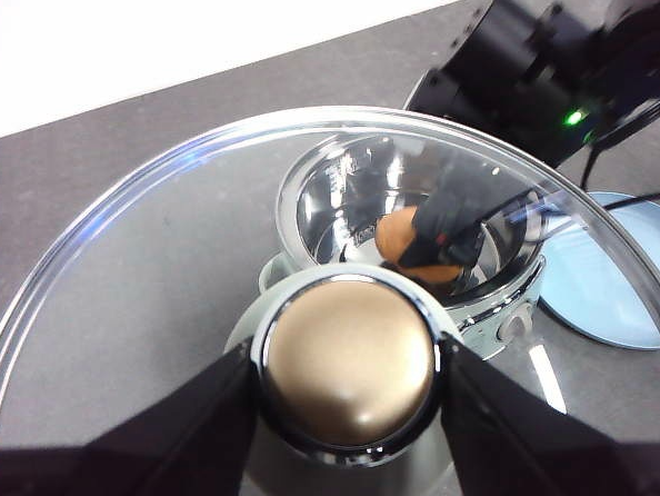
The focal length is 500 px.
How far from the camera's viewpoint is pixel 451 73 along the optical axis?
0.296 m

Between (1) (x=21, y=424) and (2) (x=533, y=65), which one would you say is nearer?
(2) (x=533, y=65)

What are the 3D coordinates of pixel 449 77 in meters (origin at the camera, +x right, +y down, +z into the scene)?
(0.071, -0.101, 0.297)

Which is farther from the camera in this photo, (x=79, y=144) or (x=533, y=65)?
(x=79, y=144)

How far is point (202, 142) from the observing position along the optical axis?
18.0 cm

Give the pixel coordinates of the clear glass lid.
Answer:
[151,259]

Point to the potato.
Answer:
(402, 234)

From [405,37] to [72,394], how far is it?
0.727m

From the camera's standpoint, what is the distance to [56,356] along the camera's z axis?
0.520 metres

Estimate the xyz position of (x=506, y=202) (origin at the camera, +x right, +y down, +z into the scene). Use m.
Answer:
(0.095, -0.024, 0.269)

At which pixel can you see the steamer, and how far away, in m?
[507,303], 0.390 m

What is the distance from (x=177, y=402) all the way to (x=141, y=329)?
47.0 cm

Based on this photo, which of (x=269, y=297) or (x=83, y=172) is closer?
(x=269, y=297)

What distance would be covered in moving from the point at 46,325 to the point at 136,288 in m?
0.095

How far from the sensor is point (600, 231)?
176mm

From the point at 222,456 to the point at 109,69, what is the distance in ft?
2.581

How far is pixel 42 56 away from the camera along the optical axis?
2.318ft

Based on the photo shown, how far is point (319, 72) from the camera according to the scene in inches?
31.99

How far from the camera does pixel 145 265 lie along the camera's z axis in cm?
58.5

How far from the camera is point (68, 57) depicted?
28.42 inches
